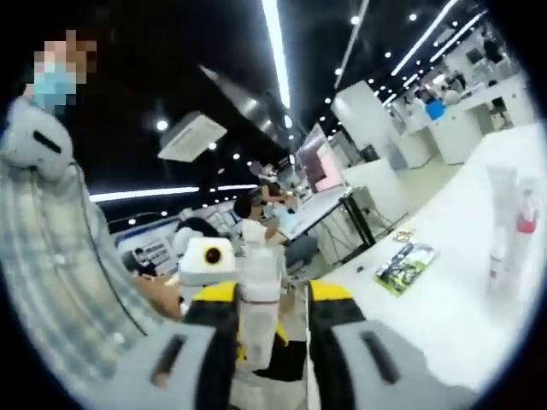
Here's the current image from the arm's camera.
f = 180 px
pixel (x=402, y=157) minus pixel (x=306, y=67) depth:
0.6 m.
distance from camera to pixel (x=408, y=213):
1.7 m.
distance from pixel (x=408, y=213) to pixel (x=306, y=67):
3.0 m.
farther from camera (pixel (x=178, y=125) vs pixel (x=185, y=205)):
Pixel (x=185, y=205).
